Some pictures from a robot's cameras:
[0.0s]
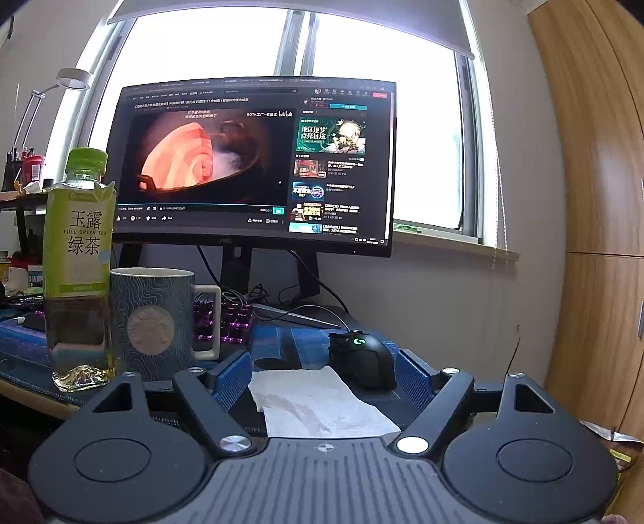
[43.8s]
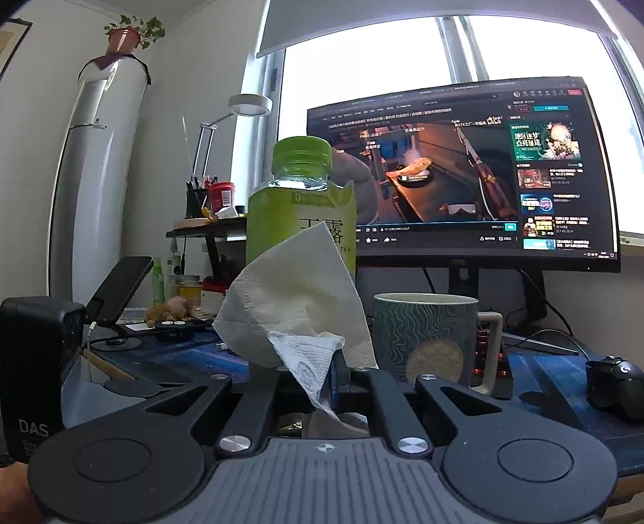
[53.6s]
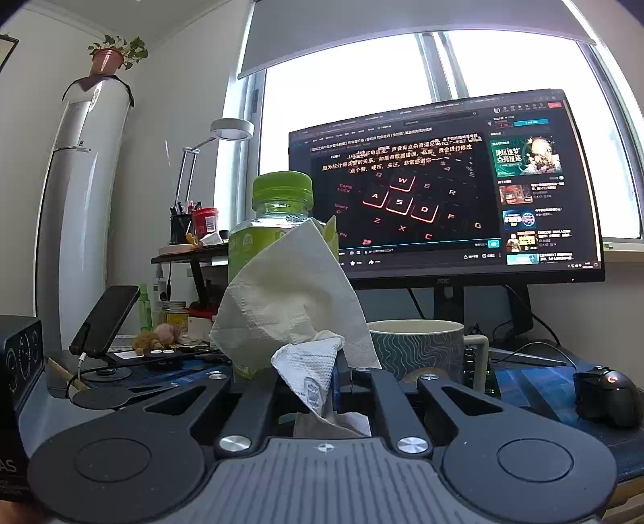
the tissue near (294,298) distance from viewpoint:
0.136 meters
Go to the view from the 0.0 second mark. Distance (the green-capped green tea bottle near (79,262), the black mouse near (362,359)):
0.257 meters
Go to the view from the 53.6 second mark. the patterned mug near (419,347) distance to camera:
0.184 meters
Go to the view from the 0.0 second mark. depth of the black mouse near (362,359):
0.274 meters
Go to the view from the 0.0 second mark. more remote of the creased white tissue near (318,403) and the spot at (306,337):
the spot at (306,337)
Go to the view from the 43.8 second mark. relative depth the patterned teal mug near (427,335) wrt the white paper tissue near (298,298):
0.044 meters
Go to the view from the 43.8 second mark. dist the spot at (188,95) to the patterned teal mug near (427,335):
1.236 meters
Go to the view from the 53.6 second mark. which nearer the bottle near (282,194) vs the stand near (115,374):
the bottle
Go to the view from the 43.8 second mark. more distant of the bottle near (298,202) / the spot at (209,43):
the spot at (209,43)
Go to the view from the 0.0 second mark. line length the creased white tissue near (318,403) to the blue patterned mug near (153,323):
0.143 meters
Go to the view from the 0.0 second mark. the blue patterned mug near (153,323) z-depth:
0.206 meters
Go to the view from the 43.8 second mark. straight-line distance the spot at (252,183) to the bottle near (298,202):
0.880 meters
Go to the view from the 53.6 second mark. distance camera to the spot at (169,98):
0.960 meters
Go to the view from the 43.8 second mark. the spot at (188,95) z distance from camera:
0.928 meters
